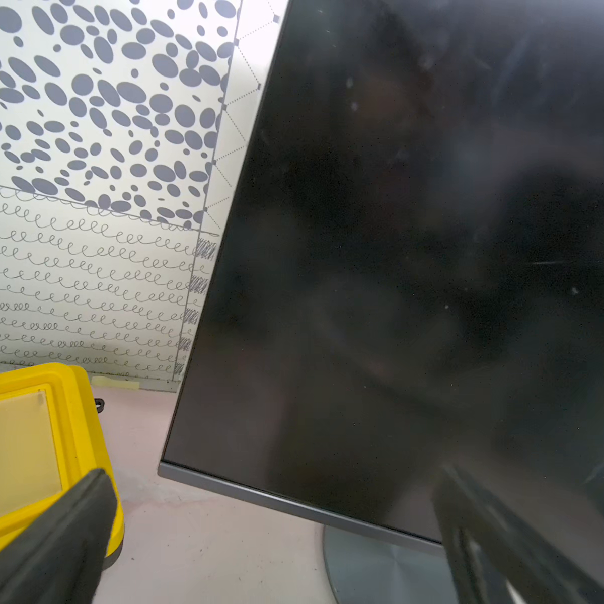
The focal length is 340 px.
### If we only count the gripper's forward direction, how far is the black monitor from the fingertips, in inches?
3.8

### Looking through the gripper camera, what's the vertical distance between the gripper's aim line and the black monitor, in inches? Positive means down.
-0.3

### After a 3 in push forward along its pointing axis, is the end effector still shy of the yellow toolbox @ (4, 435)? Write 1 for yes and 0 for no.
1

### how far left-right is the yellow toolbox relative to the hand
(in inches) Use signs: + is right.
-8.5

### Looking at this frame, should the TCP go left to align with the black monitor? Write 1 for yes and 0 for no.
0

